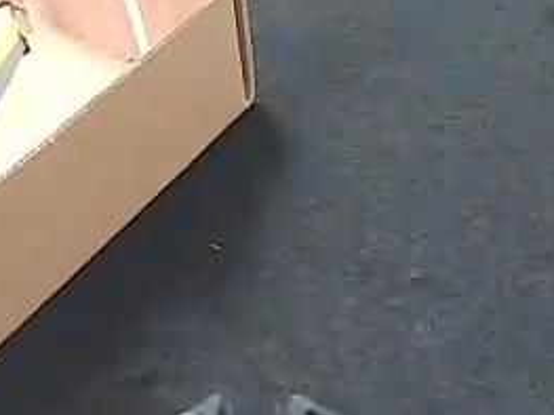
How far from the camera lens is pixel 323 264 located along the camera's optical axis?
263mm

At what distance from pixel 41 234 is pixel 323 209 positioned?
0.079m

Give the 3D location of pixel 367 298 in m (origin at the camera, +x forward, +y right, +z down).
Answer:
(0.253, 0.024, 0.024)

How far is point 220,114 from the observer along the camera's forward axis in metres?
0.298

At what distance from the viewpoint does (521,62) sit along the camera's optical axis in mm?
309

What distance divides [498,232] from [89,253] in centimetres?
11.6

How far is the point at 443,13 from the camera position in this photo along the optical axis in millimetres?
330

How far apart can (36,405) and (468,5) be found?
0.195 m

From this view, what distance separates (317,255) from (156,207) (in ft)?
0.170

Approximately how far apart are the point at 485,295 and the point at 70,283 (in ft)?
0.376

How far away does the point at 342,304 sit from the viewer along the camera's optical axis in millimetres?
253

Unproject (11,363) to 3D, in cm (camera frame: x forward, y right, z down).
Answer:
(25.3, -7.0, 4.1)

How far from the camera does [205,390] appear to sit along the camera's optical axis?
0.239 metres

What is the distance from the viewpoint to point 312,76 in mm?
314

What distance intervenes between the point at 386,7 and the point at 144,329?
14.8 centimetres

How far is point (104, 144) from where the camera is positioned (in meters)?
0.264

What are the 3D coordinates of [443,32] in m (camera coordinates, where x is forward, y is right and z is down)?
(0.323, 0.056, -0.058)

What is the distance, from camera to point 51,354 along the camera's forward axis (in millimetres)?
252
